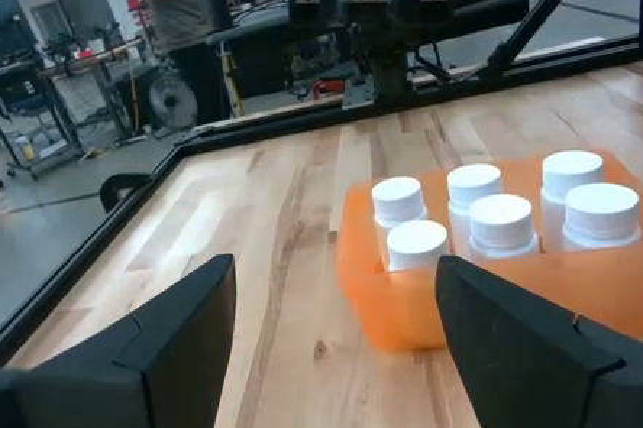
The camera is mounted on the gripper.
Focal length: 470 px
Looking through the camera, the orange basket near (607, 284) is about 24.0 centimetres away.
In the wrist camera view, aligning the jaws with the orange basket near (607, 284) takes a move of 15.1 centimetres right and 7.0 centimetres down.
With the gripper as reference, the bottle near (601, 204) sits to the right.
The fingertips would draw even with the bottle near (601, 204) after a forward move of 13.0 centimetres.
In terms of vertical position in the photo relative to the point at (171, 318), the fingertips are further up.
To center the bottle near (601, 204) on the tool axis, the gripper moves 14.9 centimetres right and 3.2 centimetres down.
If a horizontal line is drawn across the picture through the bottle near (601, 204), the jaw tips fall below it.
